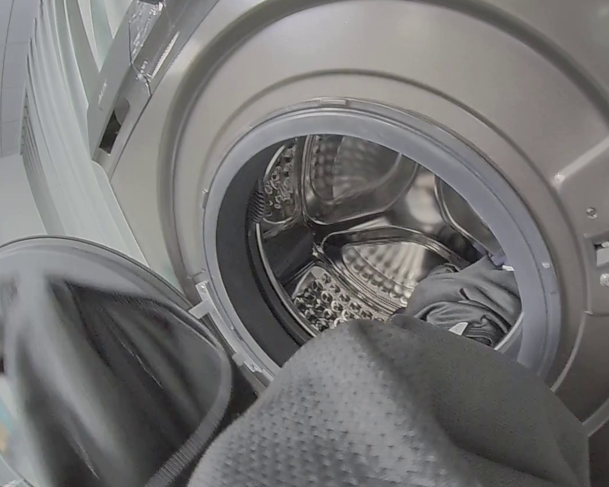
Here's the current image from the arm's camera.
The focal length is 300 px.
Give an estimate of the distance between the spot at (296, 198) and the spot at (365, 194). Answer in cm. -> Approx. 14.7 cm.
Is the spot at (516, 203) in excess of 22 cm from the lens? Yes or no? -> No.
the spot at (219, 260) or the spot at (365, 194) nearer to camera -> The spot at (219, 260).
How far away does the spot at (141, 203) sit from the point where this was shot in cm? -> Approx. 37.4 cm.
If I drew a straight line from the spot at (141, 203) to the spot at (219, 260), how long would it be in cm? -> Approx. 15.0 cm.
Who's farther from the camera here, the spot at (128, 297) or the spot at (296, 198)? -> The spot at (296, 198).
